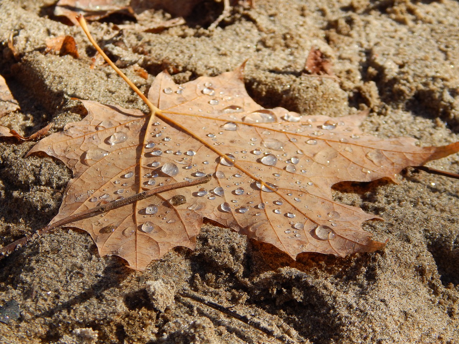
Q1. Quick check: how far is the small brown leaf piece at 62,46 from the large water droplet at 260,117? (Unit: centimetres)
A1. 6.6 centimetres

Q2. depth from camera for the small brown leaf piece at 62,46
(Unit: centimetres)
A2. 17.3 centimetres

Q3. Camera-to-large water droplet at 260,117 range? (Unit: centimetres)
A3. 15.2 centimetres

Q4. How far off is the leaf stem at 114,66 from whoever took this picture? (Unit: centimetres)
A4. 16.3 centimetres

